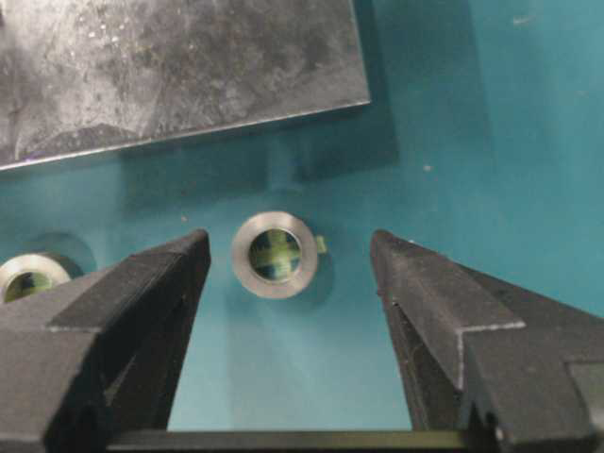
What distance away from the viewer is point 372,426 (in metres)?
0.19

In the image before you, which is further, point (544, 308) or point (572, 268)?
point (572, 268)

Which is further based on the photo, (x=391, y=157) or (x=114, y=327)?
(x=391, y=157)

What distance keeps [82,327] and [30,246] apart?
109 millimetres

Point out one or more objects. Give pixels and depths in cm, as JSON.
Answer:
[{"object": "washer", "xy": [272, 253], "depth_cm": 18.4}]

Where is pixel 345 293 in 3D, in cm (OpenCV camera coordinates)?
(1.4, 1.7, 18.5)

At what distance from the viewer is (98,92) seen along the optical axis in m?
0.16

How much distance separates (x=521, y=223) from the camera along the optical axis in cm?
18.5

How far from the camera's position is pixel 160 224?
0.18 metres

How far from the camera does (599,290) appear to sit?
0.611ft

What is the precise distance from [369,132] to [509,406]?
4.84 inches

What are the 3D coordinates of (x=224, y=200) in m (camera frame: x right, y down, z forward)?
(-0.022, -0.010, 0.184)

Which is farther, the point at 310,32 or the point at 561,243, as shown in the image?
the point at 561,243

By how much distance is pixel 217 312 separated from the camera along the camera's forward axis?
7.29 inches

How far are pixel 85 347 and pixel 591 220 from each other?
0.517 ft

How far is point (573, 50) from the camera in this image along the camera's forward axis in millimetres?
183

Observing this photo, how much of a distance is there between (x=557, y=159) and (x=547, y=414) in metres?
0.13

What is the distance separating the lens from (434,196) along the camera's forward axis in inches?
7.27
